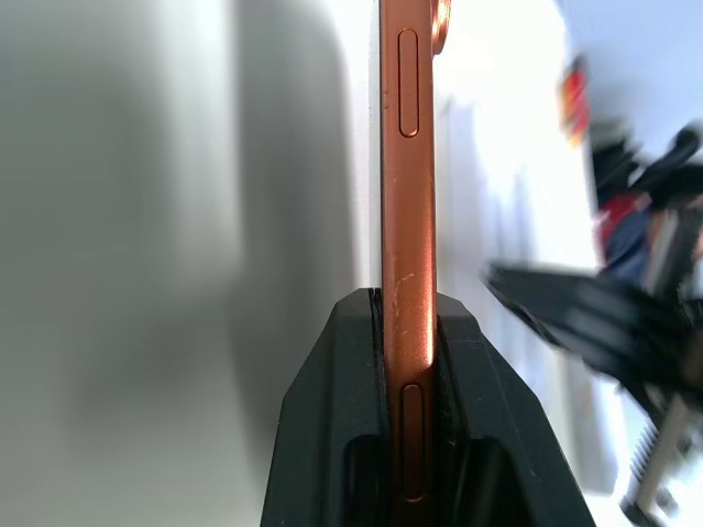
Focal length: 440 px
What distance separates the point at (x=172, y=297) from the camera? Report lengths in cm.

roughly 10.5 centimeters

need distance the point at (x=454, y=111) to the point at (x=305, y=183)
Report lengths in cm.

roughly 16.7 centimeters

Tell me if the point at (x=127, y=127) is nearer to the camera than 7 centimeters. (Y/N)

N

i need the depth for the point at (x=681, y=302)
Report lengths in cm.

roughly 15.7 centimeters

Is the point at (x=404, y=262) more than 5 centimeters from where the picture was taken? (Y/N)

Y

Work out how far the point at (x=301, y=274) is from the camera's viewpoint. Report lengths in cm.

roughly 14.4 centimeters

